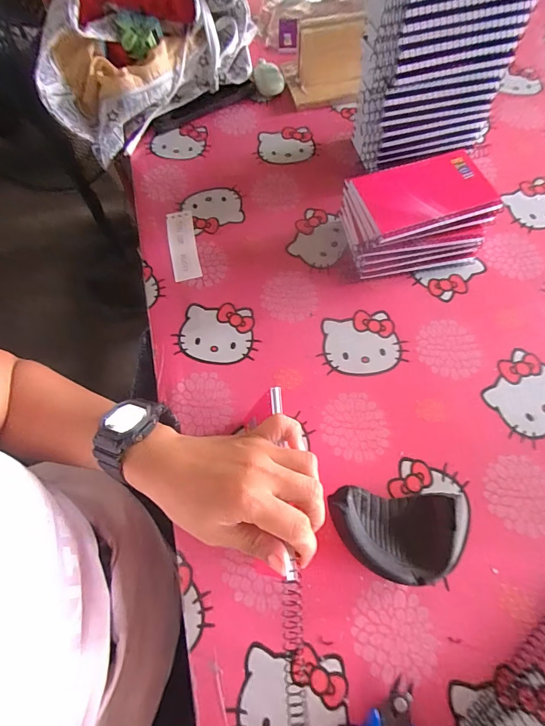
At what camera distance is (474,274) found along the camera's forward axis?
0.41 m

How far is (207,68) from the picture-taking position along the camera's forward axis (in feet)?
1.75

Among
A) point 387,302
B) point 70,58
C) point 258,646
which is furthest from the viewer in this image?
point 70,58

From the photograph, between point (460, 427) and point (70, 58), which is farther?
point (70, 58)

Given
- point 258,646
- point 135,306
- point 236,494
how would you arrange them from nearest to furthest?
1. point 236,494
2. point 258,646
3. point 135,306

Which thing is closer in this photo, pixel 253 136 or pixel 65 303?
pixel 253 136

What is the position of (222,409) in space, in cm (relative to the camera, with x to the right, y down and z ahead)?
(-4.9, 4.6, 36.1)

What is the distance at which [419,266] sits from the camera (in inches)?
16.04

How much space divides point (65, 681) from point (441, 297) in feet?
1.51

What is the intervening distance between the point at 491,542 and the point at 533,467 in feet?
0.26

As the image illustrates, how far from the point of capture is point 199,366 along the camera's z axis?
0.38 meters

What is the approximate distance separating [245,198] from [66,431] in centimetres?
35.1

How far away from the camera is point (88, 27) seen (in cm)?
47.3

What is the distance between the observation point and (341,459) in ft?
1.10

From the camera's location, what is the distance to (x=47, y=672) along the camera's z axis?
23.7 cm

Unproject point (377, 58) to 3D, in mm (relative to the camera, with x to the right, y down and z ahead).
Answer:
(100, -291, 347)

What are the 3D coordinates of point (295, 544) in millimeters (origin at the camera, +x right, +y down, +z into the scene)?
(14, 112, 225)

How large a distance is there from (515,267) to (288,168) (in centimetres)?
31.1

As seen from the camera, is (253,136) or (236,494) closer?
(236,494)

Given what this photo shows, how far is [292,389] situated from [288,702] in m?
0.24

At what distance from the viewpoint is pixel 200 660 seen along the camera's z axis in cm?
28.0

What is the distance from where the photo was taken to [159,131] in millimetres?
526

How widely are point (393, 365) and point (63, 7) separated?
1.906ft
